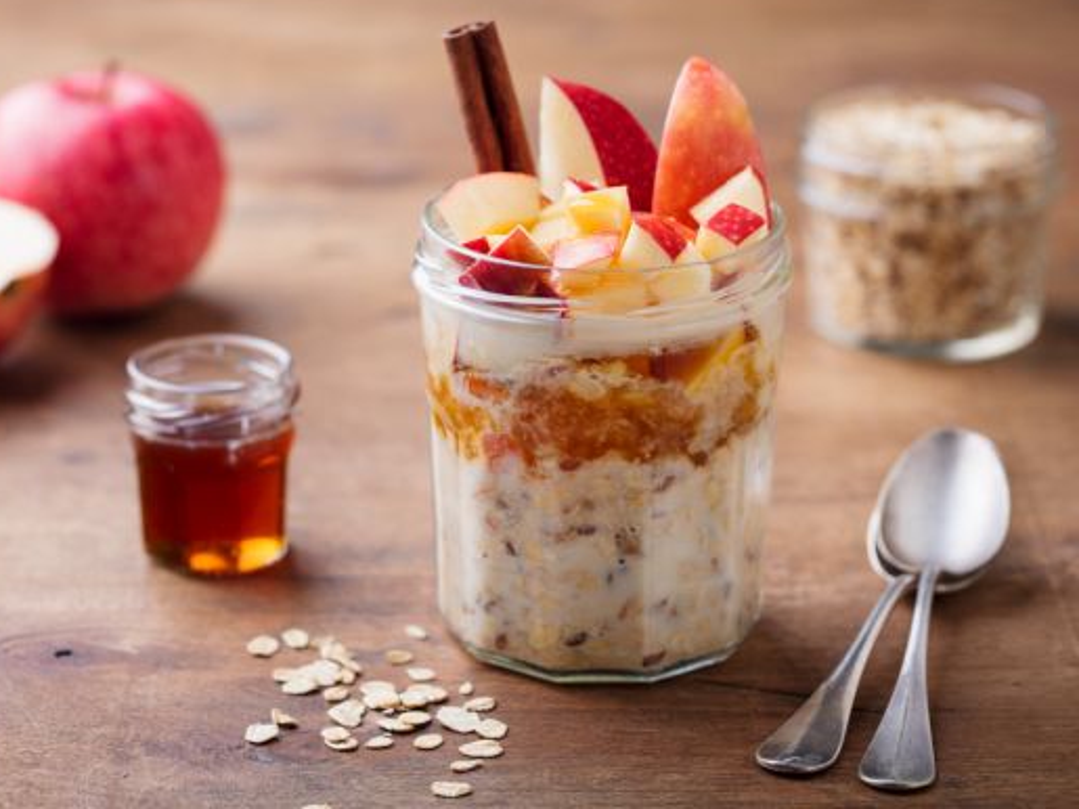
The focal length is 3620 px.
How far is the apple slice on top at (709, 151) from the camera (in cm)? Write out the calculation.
Edge pixels: (691, 57), (690, 225)
Real span across the view ≈ 3.7 cm
Span in the image = √((691 − 690)² + (225 − 57)²) = 168 px
Distance = focal length × real span / span in the image = 3620 × 3.7 / 168 = 79.7 cm
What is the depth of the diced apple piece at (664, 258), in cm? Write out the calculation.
Edge pixels: (619, 267), (707, 267)
Real span across the view ≈ 1.9 cm
Span in the image = 707 − 619 = 88 px
Distance = focal length × real span / span in the image = 3620 × 1.9 / 88 = 78.2 cm
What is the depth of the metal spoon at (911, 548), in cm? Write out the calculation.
Edge pixels: (970, 429), (803, 774)
Real span across the view ≈ 8.4 cm
Span in the image = √((970 − 803)² + (774 − 429)²) = 383 px
Distance = focal length × real span / span in the image = 3620 × 8.4 / 383 = 79.4 cm
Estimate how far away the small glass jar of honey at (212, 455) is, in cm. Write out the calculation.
Edge pixels: (214, 333), (214, 576)
Real span across the view ≈ 5.8 cm
Span in the image = 576 − 333 = 243 px
Distance = focal length × real span / span in the image = 3620 × 5.8 / 243 = 86.4 cm
